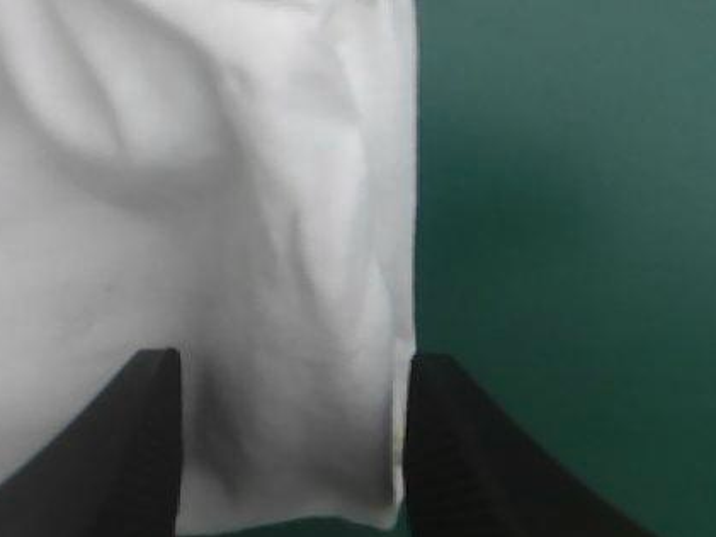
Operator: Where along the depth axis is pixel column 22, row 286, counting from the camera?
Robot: around 4.9 inches
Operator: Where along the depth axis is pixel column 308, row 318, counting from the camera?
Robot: around 4.6 inches
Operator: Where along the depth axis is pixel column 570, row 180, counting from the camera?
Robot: around 5.1 inches
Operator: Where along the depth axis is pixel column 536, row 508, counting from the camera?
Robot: around 3.3 inches
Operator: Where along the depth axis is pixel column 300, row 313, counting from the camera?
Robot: around 4.6 inches
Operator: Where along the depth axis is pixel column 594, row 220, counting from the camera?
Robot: around 5.2 inches
